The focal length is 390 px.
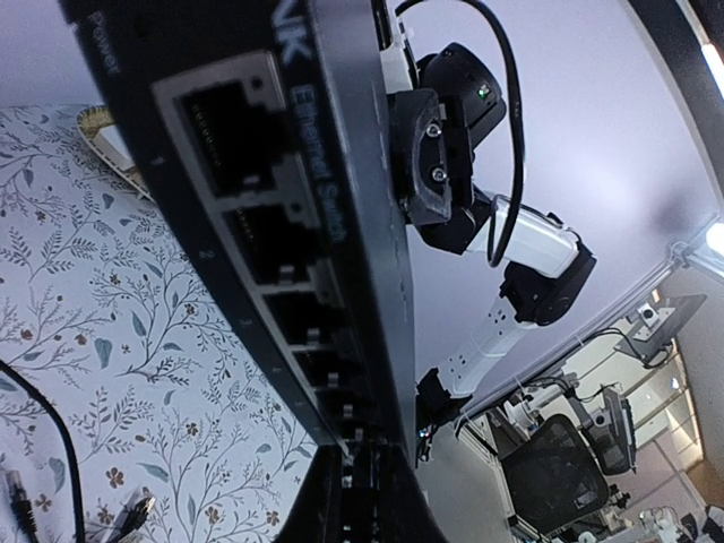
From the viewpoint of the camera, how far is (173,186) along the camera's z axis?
0.040 metres

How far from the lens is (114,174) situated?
471 millimetres

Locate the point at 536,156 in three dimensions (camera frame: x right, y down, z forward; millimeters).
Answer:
(363, -224, 708)

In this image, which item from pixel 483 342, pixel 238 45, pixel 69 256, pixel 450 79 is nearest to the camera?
pixel 238 45

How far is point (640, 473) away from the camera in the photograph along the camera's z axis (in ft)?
8.586

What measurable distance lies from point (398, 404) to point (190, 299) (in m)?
0.445

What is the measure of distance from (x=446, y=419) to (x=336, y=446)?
581 mm

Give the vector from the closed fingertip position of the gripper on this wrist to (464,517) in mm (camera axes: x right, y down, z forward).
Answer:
(205, 435, 528)

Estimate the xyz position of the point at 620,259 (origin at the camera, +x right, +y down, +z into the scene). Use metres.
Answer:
(0.614, -0.016, 0.762)

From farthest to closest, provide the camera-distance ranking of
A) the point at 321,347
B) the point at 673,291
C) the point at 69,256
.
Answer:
the point at 673,291 → the point at 69,256 → the point at 321,347

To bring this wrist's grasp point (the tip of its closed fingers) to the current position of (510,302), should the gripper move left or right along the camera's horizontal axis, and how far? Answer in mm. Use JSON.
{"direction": "right", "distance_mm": 209}

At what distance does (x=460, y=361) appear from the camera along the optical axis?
57.6 centimetres

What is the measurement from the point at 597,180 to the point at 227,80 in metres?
0.878

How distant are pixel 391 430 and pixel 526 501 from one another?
1765 millimetres

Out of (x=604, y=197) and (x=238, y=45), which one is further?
(x=604, y=197)

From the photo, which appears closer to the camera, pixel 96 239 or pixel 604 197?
pixel 96 239

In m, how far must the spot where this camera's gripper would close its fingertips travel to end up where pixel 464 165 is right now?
0.158

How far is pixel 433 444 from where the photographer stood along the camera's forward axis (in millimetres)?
751

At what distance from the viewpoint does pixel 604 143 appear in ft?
2.239

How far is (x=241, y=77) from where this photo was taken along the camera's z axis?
32 mm

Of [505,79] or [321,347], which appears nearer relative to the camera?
[321,347]

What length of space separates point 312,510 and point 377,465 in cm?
2.3

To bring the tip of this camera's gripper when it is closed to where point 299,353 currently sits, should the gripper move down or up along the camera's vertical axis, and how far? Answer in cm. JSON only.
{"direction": "up", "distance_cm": 3.7}

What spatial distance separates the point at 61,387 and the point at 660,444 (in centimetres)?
419.2

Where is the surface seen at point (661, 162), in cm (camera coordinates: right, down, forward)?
(69.8, -24.0, 67.8)

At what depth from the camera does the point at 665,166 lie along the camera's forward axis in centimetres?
68.0

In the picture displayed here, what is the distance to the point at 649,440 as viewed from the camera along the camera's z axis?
264.1 cm
